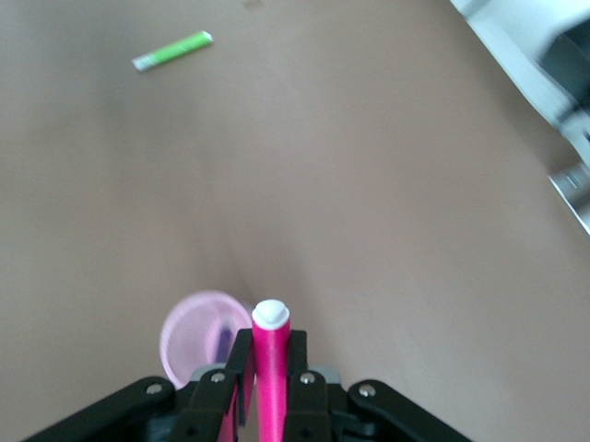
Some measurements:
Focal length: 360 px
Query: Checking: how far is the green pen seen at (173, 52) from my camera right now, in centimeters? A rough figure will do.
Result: ~58 centimeters
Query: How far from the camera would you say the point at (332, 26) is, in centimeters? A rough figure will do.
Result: ~57 centimeters
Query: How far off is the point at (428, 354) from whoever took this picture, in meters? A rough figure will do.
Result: ~0.38 meters
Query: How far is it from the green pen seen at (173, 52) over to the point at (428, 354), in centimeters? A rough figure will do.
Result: ~58 centimeters
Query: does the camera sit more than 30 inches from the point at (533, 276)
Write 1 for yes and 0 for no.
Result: 0
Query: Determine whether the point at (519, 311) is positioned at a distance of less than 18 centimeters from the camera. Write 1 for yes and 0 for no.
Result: 0
